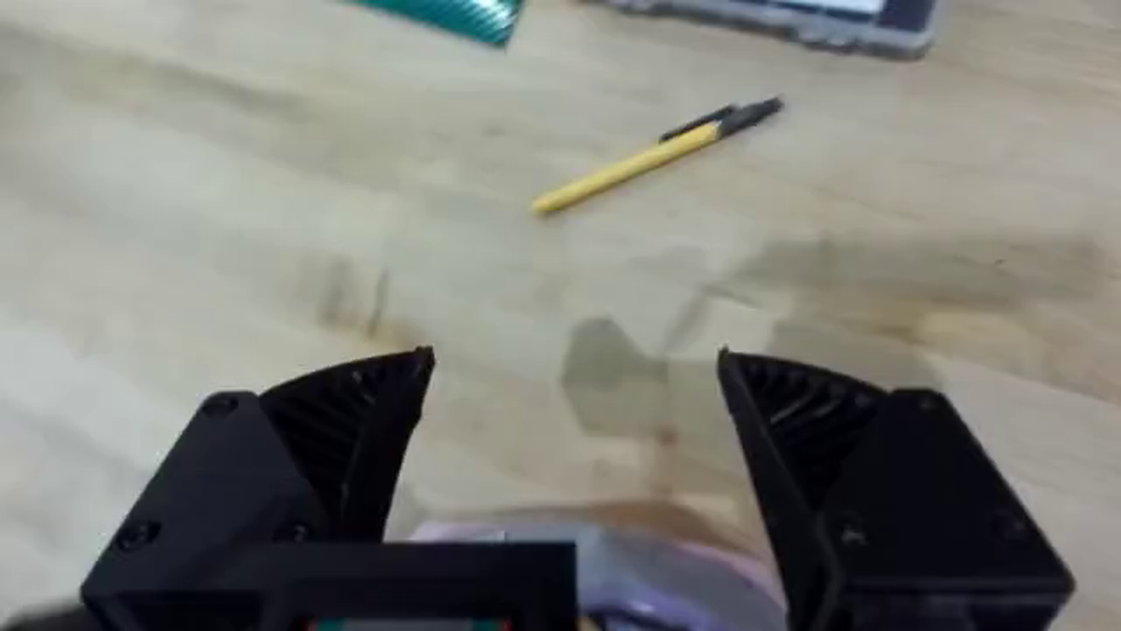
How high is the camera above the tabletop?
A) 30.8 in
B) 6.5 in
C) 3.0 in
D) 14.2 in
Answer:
D) 14.2 in
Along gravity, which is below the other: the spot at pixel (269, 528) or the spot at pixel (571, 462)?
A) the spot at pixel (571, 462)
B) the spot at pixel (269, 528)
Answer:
A) the spot at pixel (571, 462)
